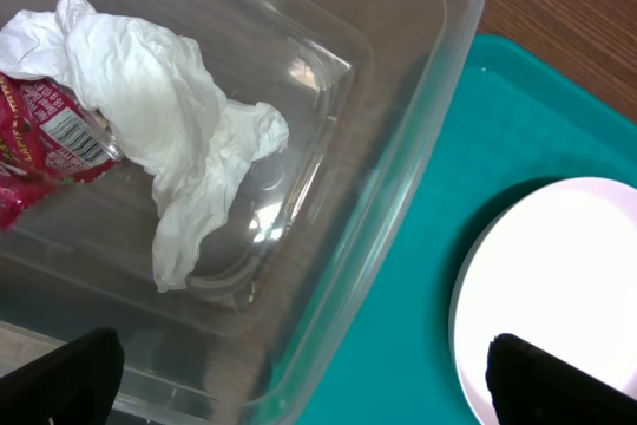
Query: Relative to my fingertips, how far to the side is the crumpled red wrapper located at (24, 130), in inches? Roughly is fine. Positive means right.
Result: -5
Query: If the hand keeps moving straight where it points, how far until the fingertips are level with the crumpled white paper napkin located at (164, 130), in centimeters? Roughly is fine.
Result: 9
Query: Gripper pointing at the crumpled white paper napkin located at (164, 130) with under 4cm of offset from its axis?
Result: no
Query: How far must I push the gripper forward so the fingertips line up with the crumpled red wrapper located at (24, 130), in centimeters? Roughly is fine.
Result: 10
